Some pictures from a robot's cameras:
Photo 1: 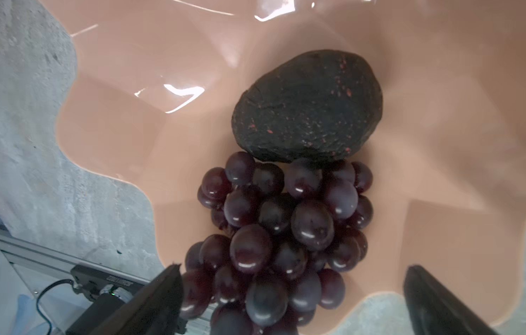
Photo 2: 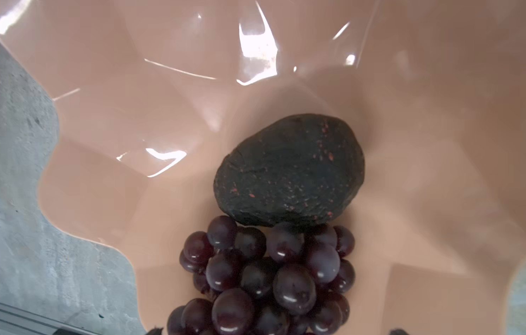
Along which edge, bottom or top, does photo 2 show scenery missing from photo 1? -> top
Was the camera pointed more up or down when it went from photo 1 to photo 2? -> up
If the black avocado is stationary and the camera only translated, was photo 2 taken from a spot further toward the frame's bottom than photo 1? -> no
